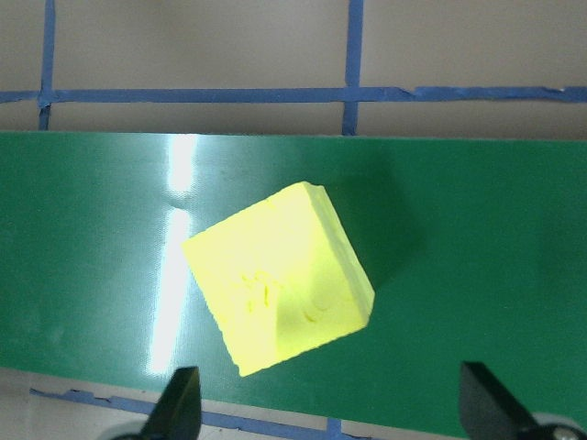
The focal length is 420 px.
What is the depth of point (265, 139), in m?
0.229
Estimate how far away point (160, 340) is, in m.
0.243
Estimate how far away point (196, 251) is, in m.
0.174
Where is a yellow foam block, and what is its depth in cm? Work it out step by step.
Pixel: (282, 280)
Endpoints: (248, 208), (313, 347)
Apparent span = √((313 − 248)² + (347 − 208)²) = 153 px
Actual span ≈ 6.0 cm
Depth = focal length × actual span / apparent span = 420 × 6.0 / 153 = 16.5 cm
